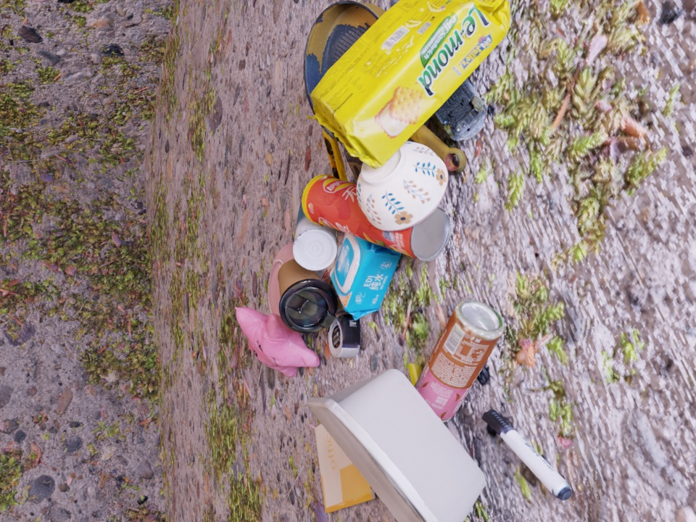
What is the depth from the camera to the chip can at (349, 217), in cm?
86.6
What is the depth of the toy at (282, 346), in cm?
123.2
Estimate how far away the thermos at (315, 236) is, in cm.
105.0
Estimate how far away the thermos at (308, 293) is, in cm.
107.7
